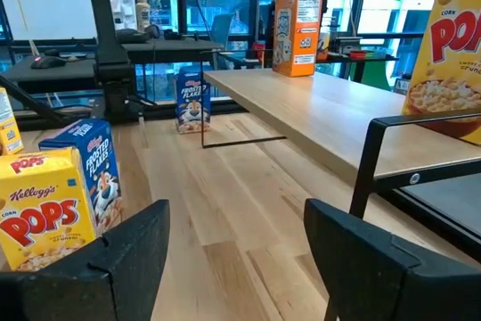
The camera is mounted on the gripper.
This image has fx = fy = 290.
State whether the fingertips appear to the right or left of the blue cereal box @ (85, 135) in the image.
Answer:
Right
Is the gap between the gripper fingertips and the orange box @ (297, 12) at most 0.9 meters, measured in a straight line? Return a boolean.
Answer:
True
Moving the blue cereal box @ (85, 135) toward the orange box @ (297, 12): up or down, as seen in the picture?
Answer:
Up
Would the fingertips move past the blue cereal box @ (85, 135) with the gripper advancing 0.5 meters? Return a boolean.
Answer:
True
